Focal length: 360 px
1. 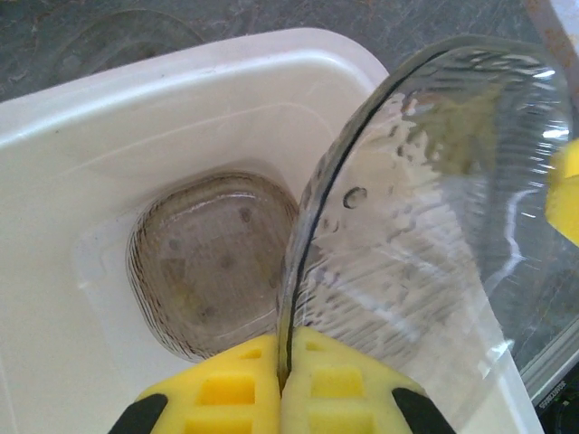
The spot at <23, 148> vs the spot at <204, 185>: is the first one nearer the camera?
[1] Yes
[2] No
[1]
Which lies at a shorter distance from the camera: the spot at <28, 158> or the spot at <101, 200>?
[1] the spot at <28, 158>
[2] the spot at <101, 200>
[1]
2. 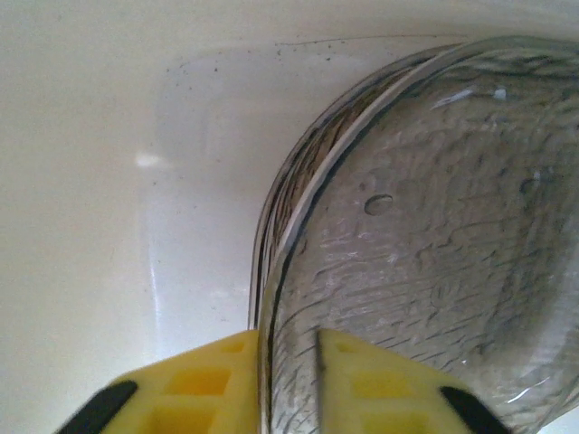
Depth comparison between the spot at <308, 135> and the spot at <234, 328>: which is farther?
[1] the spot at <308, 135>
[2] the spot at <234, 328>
[2]
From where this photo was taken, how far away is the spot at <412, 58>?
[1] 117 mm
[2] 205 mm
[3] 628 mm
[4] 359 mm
[1]
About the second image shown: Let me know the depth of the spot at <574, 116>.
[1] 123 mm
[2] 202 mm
[1]
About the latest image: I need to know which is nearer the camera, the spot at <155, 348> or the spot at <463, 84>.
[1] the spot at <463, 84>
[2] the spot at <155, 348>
[1]
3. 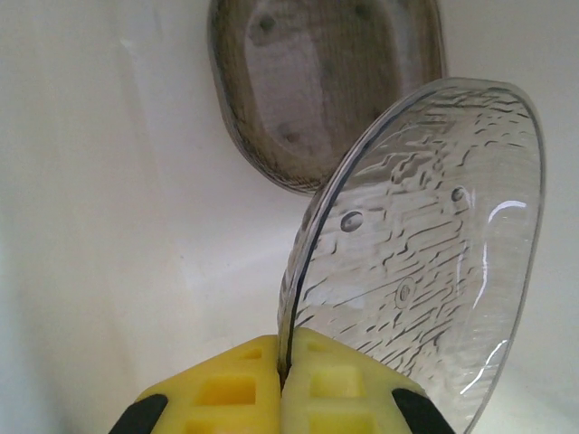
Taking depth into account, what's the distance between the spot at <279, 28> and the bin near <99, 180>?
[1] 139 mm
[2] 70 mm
[1]
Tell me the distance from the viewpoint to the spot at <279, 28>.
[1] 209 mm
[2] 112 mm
[1]
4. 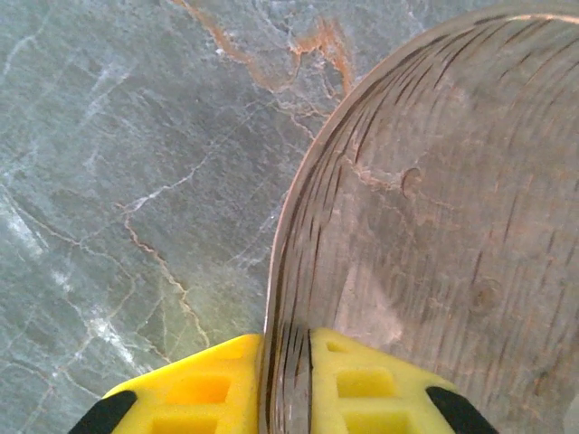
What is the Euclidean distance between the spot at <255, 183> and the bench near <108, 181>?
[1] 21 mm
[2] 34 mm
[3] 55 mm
[2]
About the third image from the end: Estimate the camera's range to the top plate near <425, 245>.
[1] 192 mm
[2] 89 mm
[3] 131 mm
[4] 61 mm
[3]
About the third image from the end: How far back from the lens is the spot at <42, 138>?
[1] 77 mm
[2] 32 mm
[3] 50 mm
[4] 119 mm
[4]
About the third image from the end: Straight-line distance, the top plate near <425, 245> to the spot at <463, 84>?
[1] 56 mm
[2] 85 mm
[1]
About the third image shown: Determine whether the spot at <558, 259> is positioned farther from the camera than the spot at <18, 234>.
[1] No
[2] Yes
[2]
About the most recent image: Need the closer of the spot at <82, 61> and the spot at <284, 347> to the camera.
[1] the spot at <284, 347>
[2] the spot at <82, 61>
[2]
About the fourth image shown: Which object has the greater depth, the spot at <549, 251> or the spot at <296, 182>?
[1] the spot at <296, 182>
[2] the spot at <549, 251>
[2]
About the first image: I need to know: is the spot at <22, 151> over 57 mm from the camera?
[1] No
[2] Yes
[2]
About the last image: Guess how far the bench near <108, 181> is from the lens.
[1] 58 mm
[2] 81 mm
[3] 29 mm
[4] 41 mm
[2]
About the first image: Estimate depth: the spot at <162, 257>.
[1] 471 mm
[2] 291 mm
[2]
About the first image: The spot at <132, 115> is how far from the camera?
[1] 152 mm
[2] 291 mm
[1]
